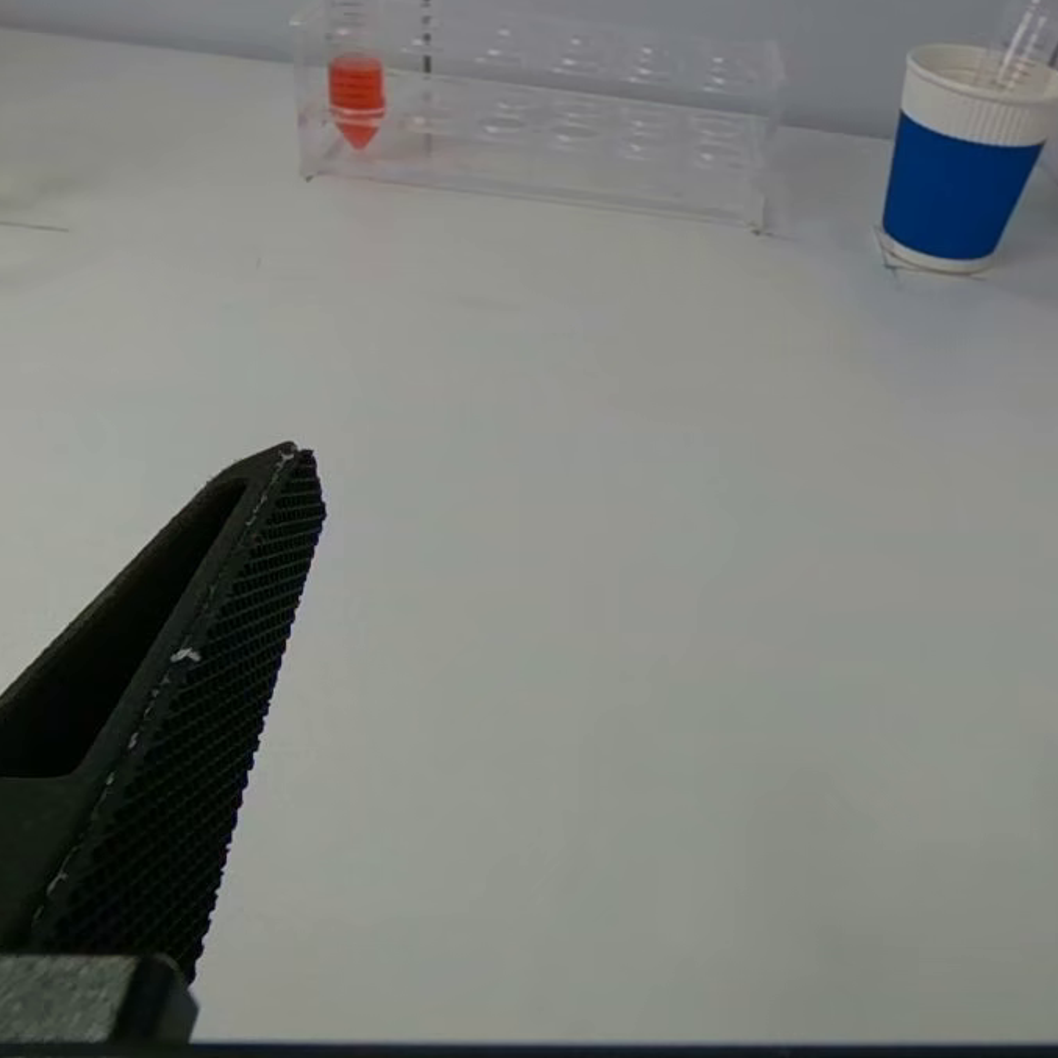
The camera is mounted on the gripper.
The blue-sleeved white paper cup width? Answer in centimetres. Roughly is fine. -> 6
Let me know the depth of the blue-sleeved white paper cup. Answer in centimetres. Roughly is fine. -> 45
